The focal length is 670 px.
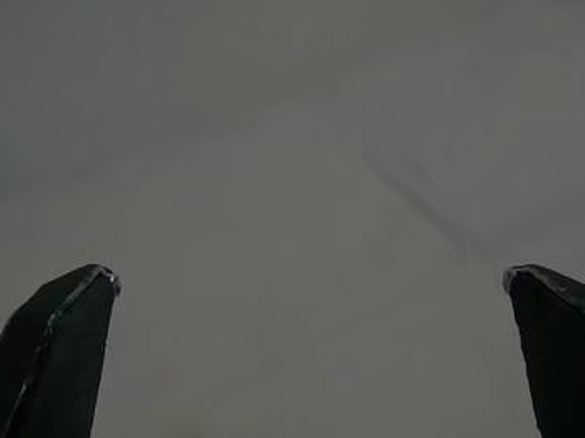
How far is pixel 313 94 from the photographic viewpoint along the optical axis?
1.157ft

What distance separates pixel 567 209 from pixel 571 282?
230 mm

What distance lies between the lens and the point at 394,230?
29.1 cm

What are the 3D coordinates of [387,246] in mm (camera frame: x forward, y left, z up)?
(285, -40, -12)

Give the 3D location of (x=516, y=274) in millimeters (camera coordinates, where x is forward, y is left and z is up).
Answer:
(110, -36, -9)

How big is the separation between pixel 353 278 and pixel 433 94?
137mm

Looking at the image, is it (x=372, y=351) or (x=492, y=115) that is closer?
(x=372, y=351)

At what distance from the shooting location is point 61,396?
8.2 cm

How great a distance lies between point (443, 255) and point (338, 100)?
10.9 centimetres

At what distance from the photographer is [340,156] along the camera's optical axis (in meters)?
0.32

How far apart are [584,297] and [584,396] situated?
1.3 cm

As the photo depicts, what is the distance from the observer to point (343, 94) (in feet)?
1.17

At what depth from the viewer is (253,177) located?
306 mm

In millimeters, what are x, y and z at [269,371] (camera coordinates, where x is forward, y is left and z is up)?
(242, 8, -55)

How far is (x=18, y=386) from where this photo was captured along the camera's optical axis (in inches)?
2.84

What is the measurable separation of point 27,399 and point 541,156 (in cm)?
30.8

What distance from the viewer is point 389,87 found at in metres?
0.36

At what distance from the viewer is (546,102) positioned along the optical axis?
36.8 cm

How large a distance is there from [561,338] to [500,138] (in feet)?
0.86
